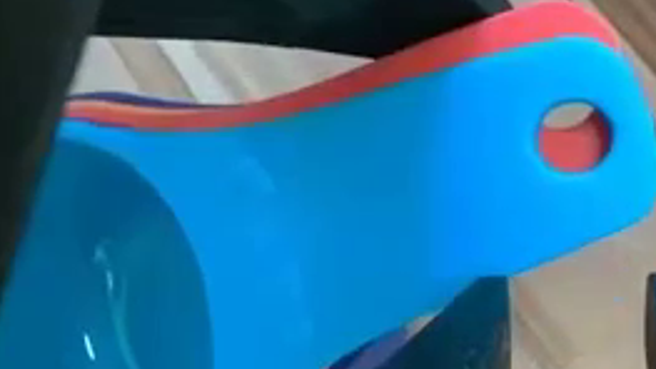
* **the surface at (495, 16) camera range:** 11.6cm
* **the surface at (604, 130) depth from viewpoint:** 11.0cm
* **depth at the surface at (265, 115):** 12.3cm
